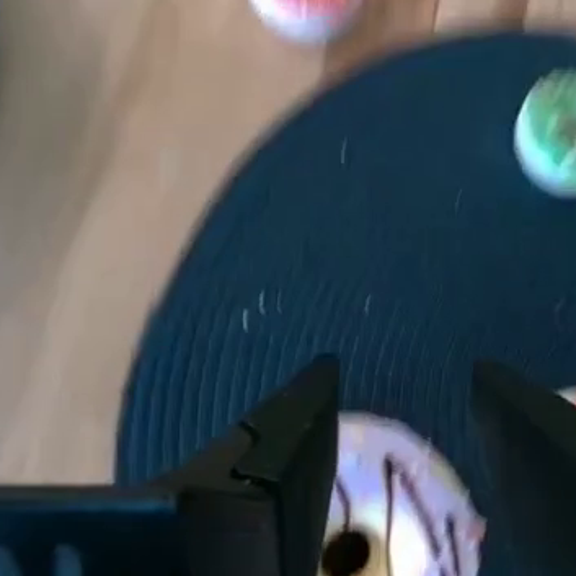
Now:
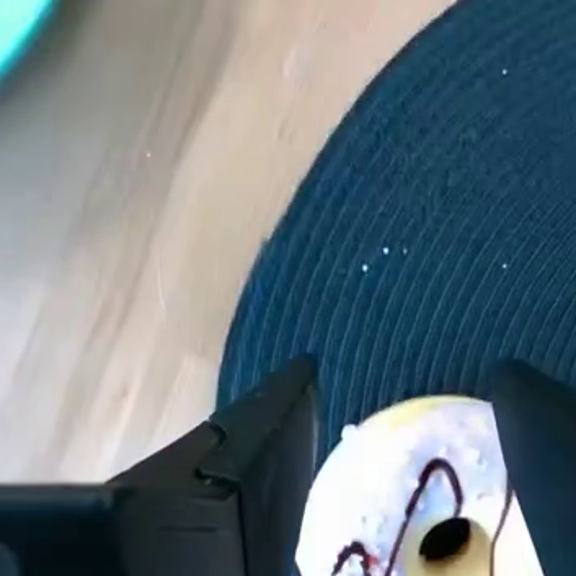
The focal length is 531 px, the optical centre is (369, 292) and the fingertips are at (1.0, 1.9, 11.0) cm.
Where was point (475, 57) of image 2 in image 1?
[325, 143]
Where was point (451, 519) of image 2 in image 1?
[343, 534]
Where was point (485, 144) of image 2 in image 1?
[338, 208]
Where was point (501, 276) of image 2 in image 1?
[364, 317]
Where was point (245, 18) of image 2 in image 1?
[124, 126]
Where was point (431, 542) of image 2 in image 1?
[331, 558]
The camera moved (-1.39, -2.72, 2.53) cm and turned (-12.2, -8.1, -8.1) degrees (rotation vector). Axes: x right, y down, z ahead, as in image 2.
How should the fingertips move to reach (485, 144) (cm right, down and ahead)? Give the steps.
Same point in image 1: (338, 208)
Lens distortion: small
With the camera's turn undone = (338, 208) rotated by (12.2, 8.1, 8.1) degrees = (435, 87)
Shift in y = 87 - 144 = -57 px
Pixels from centre = 87 - 292 = -205 px
Depth = (focal length * move down - pixels from centre * move ahead) / shift = (531 * (-2.72) - (-205) * 2.53) / (-57) = (-1444.32 - (-518.65)) / (-57) = -925.67 / (-57) = 16.2 cm
Right of the camera = (x - centre x) * depth / focal length = (485 - 369) * 16.2 / 531 = 3.5 cm
Down from the camera = (y - centre y) * depth / focal length = (144 - 292) * 16.2 / 531 = -4.5 cm
Offset = (right, down, depth) - fingertips = (3.5, -4.5, 16.2) - (1.0, 1.9, 11.0) = (2.5, -6.4, 5.2) cm
Between the fingers? no
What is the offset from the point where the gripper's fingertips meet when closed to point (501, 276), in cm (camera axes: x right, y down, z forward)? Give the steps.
Same point in image 1: (364, 317)
Lens distortion: small
With the camera's turn undone = (364, 317) rotated by (12.2, 8.1, 8.1) degrees = (445, 207)
Shift in y = 207 - 276 = -69 px
Pixels from centre = 207 - 292 = -85 px
Depth = (focal length * move down - pixels from centre * move ahead) / shift = (531 * (-2.72) - (-85) * 2.53) / (-69) = (-1444.32 - (-215.05)) / (-69) = -1229.27 / (-69) = 17.8 cm
Right of the camera = (x - centre x) * depth / focal length = (501 - 369) * 17.8 / 531 = 4.4 cm
Down from the camera = (y - centre y) * depth / focal length = (276 - 292) * 17.8 / 531 = -0.5 cm
Offset = (right, down, depth) - fingertips = (4.4, -0.5, 17.8) - (1.0, 1.9, 11.0) = (3.4, -2.4, 6.8) cm
Between the fingers? no
